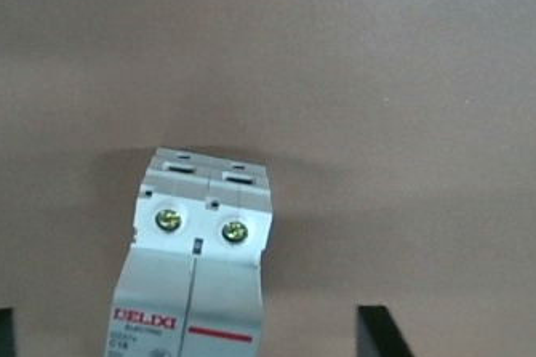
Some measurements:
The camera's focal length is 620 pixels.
Input: Compared with panning left, does panning the camera right carry less or more chance of the white circuit breaker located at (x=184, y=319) blocking the middle of the view? Return JSON.
Output: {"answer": "less"}
Input: Should the camera swing left or right to bring the white circuit breaker toward the centre of the view? Return JSON.
Output: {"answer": "left"}
